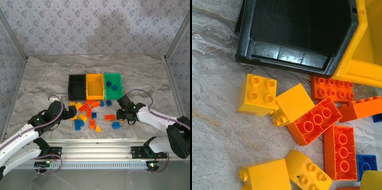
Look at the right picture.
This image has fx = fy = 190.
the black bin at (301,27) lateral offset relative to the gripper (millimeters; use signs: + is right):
48
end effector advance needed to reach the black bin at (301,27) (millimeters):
225
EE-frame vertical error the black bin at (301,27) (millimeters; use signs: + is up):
68
